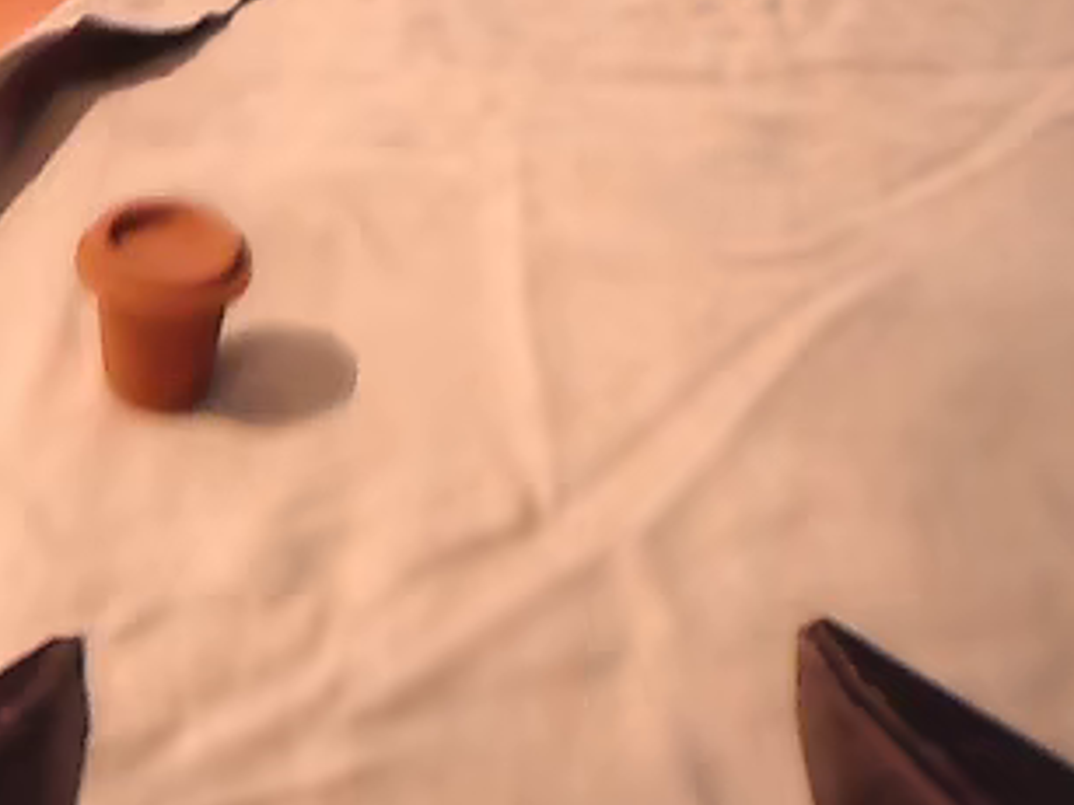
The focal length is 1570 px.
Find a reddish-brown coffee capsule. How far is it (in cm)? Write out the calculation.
Pixel: (162, 260)
Edges: (116, 394), (187, 200)
Size in the image = sqrt((187 - 116)^2 + (394 - 200)^2) = 207 px
Physical size ≈ 3.7 cm
Depth = focal length * physical size / size in the image = 1570 * 3.7 / 207 = 28.1 cm
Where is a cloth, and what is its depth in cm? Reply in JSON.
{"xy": [963, 264], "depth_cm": 32.5}
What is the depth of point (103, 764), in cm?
22.3
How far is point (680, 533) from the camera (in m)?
0.261
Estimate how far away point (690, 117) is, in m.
0.374
